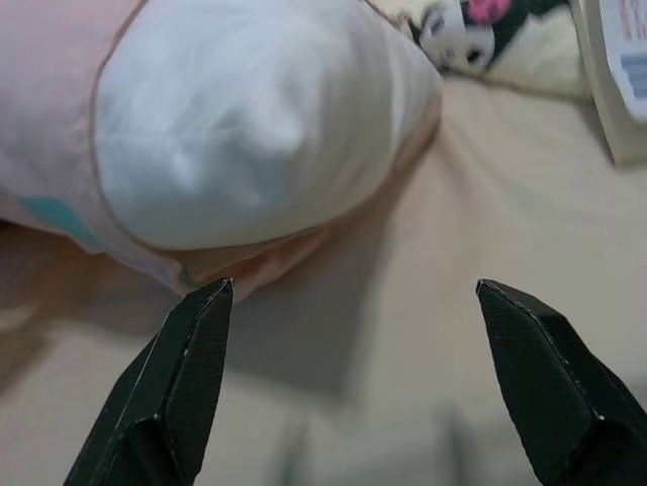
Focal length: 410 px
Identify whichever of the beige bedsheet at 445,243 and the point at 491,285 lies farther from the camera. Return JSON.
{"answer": "beige bedsheet at 445,243"}
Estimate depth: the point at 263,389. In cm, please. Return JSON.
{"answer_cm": 24.1}
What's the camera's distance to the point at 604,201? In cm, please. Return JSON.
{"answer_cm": 28.8}
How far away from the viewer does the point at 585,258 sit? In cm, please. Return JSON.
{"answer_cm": 25.7}
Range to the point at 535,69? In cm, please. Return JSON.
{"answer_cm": 40.4}
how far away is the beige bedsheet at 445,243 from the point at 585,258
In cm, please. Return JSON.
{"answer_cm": 8.8}
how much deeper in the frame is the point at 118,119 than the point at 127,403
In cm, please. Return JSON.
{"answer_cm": 8.2}
